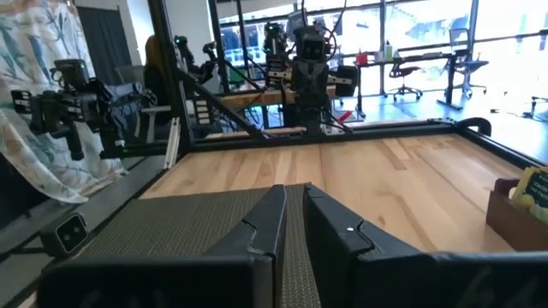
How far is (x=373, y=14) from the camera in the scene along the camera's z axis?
367.4 centimetres

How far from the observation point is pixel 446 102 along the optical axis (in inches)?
149.35

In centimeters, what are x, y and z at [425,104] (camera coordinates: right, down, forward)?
(204.7, -65.3, 371.9)

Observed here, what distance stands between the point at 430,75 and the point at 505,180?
4096 millimetres

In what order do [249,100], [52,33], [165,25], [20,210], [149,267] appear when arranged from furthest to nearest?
[20,210] → [52,33] → [249,100] → [165,25] → [149,267]

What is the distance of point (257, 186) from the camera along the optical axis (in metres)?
0.553

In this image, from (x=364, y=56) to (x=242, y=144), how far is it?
3.540m

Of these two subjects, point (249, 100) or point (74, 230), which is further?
point (249, 100)

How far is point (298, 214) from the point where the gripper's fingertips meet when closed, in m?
0.339

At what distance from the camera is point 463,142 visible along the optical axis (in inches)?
25.43

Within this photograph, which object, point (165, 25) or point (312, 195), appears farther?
point (165, 25)

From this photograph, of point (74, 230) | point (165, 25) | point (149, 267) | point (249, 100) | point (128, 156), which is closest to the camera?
point (149, 267)

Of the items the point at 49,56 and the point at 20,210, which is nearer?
the point at 49,56

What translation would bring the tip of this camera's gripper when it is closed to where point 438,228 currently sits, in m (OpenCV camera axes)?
(0.211, 0.081, 0.259)

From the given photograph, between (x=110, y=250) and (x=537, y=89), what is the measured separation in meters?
4.604

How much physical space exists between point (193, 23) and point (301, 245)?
3.595m

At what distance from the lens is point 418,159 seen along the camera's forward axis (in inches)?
22.91

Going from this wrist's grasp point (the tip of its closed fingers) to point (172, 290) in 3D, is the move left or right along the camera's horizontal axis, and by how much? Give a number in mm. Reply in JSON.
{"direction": "left", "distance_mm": 23}

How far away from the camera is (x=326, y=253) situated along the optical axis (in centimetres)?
7.9

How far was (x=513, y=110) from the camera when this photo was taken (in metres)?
3.433

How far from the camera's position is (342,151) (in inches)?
26.93

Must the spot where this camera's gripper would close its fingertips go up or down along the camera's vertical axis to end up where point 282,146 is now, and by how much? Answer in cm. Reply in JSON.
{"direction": "up", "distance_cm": 3.7}

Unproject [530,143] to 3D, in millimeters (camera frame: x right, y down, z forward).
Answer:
(2445, -96, 2613)

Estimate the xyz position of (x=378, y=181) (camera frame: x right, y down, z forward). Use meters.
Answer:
(0.194, 0.052, 0.511)

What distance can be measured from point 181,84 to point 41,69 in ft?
6.148

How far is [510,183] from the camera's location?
1.133 feet

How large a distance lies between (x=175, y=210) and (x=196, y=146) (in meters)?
0.335
